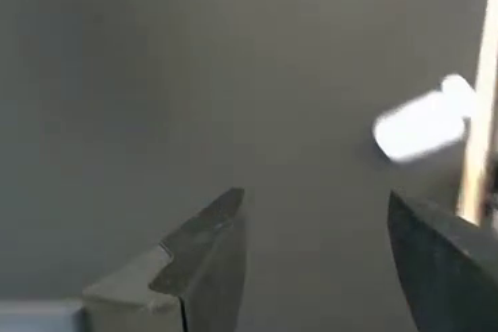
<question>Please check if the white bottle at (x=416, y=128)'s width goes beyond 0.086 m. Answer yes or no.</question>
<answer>No</answer>
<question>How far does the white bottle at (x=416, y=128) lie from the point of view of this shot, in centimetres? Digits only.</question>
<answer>32.4</answer>
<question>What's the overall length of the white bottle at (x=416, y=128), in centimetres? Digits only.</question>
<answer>8.0</answer>
